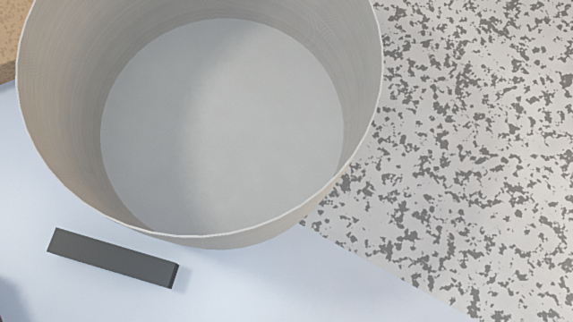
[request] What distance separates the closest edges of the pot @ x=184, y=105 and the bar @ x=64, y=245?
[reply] Approx. 1.3 centimeters
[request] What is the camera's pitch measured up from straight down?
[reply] Approx. 16 degrees
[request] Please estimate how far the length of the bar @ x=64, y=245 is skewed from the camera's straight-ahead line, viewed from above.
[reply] Approx. 74 degrees
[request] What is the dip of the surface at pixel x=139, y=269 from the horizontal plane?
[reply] Approx. 0 degrees
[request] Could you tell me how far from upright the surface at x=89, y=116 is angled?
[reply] Approx. 6 degrees
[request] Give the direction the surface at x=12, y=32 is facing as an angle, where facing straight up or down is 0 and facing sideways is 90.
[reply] Approx. 0 degrees
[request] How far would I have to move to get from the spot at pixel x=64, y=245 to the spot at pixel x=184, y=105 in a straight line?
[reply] Approx. 14.0 centimeters
